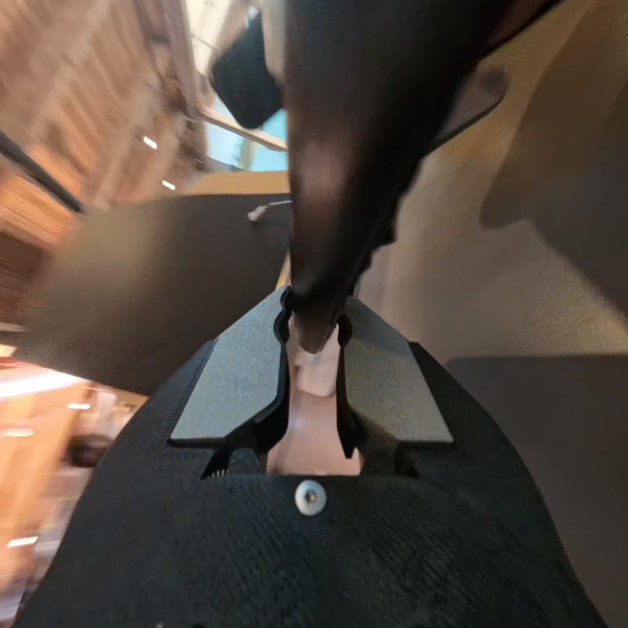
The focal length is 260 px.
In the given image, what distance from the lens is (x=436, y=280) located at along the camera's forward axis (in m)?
0.206

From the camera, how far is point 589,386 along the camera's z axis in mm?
101

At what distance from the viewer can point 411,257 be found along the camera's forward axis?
25.0 cm

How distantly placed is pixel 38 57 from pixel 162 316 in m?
4.042

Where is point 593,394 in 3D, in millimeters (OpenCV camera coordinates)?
(105, 30, 99)

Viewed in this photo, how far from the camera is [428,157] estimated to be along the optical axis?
27.4cm

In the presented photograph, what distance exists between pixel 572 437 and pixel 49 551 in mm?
6965

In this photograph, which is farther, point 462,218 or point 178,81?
point 178,81

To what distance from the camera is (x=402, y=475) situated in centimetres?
6.4

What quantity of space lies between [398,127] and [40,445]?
6.106 meters

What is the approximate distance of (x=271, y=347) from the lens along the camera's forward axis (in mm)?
92

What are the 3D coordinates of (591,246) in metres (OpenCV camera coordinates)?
(0.119, -0.029, 0.113)

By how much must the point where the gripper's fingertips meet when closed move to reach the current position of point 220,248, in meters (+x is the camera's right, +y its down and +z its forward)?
(-0.123, -0.071, 0.193)

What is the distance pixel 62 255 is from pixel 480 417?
16.132 ft

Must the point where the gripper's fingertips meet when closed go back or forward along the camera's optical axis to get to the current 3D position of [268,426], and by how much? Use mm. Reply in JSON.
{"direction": "back", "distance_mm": 82}

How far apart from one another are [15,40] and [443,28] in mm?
4220

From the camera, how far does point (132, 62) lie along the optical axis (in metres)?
3.794

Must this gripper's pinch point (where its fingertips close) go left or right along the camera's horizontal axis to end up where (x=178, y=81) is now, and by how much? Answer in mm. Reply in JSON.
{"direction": "left", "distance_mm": 2405}

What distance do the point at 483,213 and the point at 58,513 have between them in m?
6.838

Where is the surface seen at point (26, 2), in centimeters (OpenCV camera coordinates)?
(-253.2, -274.2, 231.6)

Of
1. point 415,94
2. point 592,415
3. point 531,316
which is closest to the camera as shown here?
point 415,94

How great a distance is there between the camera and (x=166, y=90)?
15.588ft

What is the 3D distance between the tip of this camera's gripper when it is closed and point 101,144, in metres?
5.166

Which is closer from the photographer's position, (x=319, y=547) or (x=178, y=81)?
(x=319, y=547)

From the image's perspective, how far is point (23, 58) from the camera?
2.414 meters

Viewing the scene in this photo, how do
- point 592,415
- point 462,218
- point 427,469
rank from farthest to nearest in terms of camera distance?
point 462,218 → point 592,415 → point 427,469
